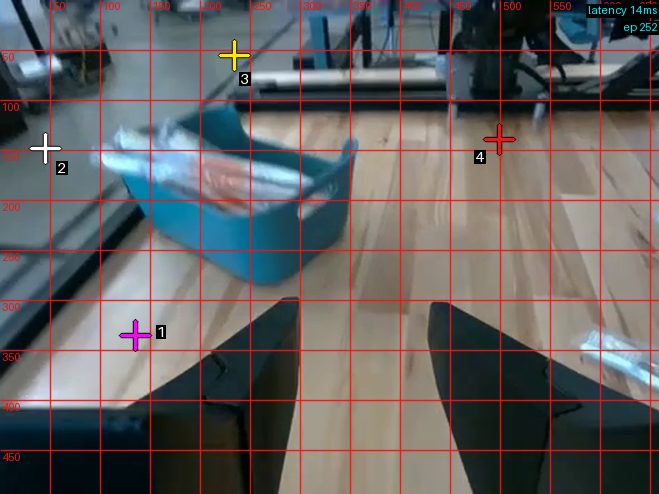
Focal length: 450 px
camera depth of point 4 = 52.7 centimetres.
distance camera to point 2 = 284.4 centimetres.
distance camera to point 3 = 413.5 centimetres.
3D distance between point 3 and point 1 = 429.4 centimetres.
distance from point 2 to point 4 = 312.3 centimetres.
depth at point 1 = 33.0 centimetres.
